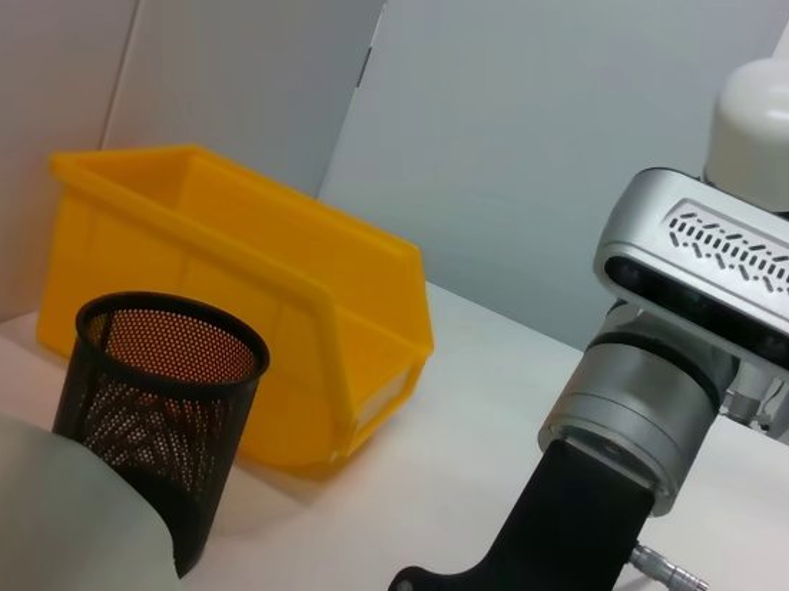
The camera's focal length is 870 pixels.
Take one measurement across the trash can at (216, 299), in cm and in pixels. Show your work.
True size ≈ 24.1 cm
Edge pixels: (54, 226), (413, 389)
Apparent size = sqrt((413 - 54)^2 + (389 - 226)^2) = 394 px
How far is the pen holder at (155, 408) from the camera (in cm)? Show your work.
True size ≈ 7.6 cm
Edge pixels: (62, 393), (233, 454)
Apparent size = sqrt((233 - 62)^2 + (454 - 393)^2) = 182 px
Depth = focal length * true size / apparent size = 870 * 7.6 / 182 = 36.3 cm
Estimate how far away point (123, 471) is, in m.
0.359
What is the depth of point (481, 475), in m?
0.579
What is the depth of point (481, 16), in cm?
90.4
